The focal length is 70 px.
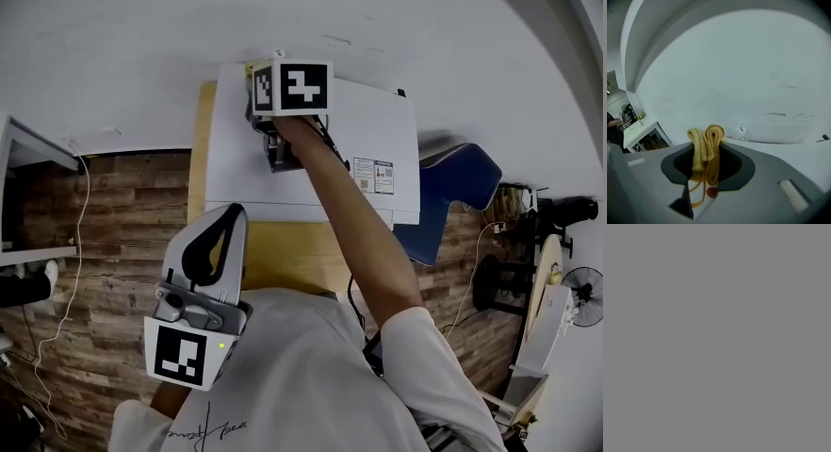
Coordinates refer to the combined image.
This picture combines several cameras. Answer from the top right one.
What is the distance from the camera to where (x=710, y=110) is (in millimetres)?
286

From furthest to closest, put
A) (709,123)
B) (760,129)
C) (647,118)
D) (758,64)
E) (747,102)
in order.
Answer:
(647,118) > (709,123) > (760,129) > (747,102) > (758,64)

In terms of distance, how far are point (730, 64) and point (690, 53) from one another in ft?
0.533

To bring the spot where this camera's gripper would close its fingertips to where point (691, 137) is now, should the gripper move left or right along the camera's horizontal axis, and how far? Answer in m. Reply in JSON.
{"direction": "left", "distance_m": 0.018}

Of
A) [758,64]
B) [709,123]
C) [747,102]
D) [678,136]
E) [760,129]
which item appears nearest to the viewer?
[758,64]

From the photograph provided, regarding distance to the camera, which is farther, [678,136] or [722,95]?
[678,136]

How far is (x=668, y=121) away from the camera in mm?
514

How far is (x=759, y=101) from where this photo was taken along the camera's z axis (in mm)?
204

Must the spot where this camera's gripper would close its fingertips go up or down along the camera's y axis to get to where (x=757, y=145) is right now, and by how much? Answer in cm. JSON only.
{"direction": "down", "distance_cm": 11.4}

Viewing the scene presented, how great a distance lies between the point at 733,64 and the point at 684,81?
215 millimetres

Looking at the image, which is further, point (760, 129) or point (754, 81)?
point (760, 129)

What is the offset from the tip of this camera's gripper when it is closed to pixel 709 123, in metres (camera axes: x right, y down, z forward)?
(-0.022, 0.008, 0.221)

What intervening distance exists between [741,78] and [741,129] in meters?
0.162

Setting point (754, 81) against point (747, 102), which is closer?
point (754, 81)

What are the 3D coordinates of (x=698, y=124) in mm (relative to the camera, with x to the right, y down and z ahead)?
(-116, 75, 364)

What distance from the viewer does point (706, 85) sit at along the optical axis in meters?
0.236

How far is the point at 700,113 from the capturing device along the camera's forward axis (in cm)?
31.4

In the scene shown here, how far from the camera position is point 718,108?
0.267m

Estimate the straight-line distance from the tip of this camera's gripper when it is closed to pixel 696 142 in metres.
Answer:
0.022

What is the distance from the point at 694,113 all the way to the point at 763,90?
31.4 centimetres

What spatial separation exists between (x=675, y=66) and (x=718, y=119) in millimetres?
322

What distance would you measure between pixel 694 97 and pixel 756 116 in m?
0.264

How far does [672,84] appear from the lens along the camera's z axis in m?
0.286

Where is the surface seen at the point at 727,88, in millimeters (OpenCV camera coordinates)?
(29, -79, 218)

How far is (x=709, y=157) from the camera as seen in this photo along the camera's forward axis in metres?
0.079

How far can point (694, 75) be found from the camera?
9.03 inches

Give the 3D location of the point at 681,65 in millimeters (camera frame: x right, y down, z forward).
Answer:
(-153, -202, 218)
